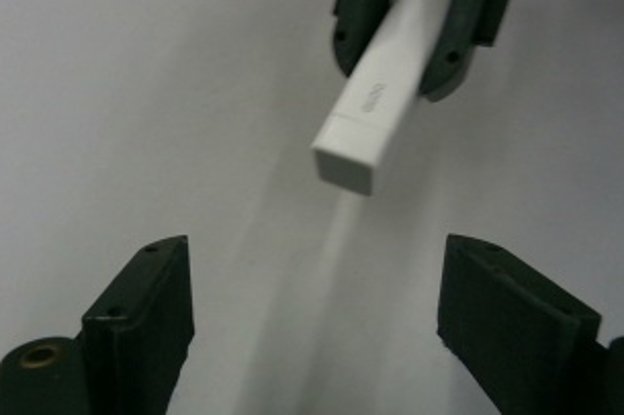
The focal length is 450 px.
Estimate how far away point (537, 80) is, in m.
0.194
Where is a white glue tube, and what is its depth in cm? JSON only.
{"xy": [377, 97], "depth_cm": 12.5}
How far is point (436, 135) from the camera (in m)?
0.182
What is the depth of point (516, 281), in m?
0.077
